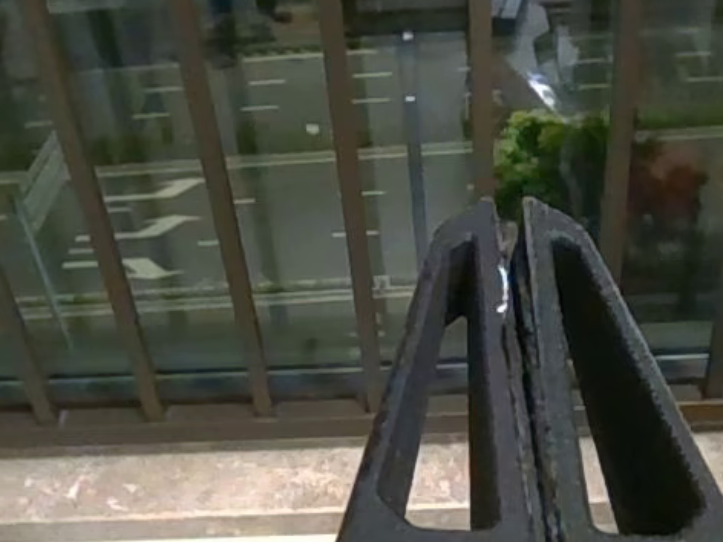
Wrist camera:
Depth to the spot at (x=429, y=54), please. Report lengths in inches. Reply in plain English.
About 35.9 inches from the camera.
Depth to the spot at (x=11, y=60), please. Report lengths in inches. Reply in plain English.
About 37.0 inches from the camera.
Depth to the spot at (x=446, y=104), please. Report lengths in inches. Reply in plain English.
About 37.1 inches from the camera.
Depth to the spot at (x=28, y=118), please. Report lengths in inches. Reply in plain English.
About 38.5 inches from the camera.
Depth to the spot at (x=150, y=287), please. Report lengths in inches. Reply in plain English.
About 43.5 inches from the camera.
Depth to the spot at (x=639, y=132), please. Report lengths in inches. Reply in plain English.
About 37.6 inches from the camera.
What's the depth to the spot at (x=553, y=156)? Report lengths in inches. Reply in plain English.
About 38.4 inches from the camera.
If you measured straight from the spot at (x=639, y=132) to the spot at (x=28, y=118) with a ruler, what would you get? Report lengths in inches. Reply in plain English.
They're about 23.3 inches apart.
